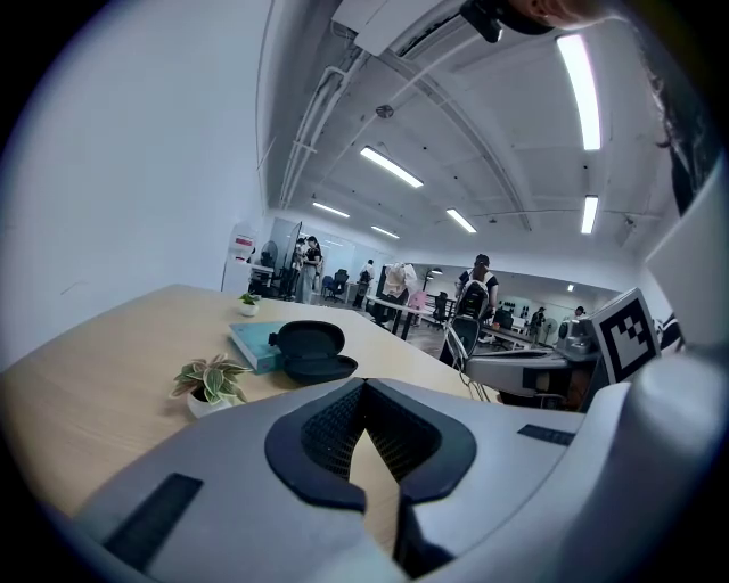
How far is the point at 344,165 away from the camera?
12.277 feet

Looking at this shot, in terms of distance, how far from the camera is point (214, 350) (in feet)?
0.93

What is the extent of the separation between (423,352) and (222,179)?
1.70m

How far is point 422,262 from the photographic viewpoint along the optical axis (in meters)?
5.62

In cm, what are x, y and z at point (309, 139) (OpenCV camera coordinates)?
(-85.6, -237.5, 208.8)

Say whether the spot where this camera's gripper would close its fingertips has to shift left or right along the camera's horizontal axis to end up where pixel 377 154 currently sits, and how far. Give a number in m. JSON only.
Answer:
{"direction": "right", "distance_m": 0.190}

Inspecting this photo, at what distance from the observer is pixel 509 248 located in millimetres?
4086

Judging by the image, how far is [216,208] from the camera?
1029 mm

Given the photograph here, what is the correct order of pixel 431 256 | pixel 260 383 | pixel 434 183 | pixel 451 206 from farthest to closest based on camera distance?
1. pixel 431 256
2. pixel 451 206
3. pixel 434 183
4. pixel 260 383

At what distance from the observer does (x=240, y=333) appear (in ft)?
1.08

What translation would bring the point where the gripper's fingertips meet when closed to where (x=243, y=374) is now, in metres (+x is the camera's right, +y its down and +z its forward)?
(-0.225, 0.095, 0.143)

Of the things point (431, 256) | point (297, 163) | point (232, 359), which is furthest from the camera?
point (431, 256)

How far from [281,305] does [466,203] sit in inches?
198.72

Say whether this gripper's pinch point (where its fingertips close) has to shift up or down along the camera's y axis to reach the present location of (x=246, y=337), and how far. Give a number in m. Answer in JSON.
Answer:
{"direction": "down", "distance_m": 0.046}

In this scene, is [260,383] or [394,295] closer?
[260,383]

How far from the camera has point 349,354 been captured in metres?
0.46

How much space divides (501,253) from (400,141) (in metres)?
4.13

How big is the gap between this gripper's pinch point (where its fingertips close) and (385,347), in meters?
0.49

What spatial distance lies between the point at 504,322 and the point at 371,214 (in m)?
5.20

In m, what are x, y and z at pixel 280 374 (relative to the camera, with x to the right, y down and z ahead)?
(-0.161, 0.160, 0.294)

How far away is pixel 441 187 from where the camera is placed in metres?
3.67

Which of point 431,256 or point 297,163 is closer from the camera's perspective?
point 297,163

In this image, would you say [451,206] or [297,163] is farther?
[451,206]

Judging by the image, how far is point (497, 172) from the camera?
224.6cm

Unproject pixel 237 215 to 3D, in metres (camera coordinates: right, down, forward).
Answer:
(-1.528, -0.915, 1.696)

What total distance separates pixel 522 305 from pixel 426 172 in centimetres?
485.5

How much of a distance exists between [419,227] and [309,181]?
13.179 ft
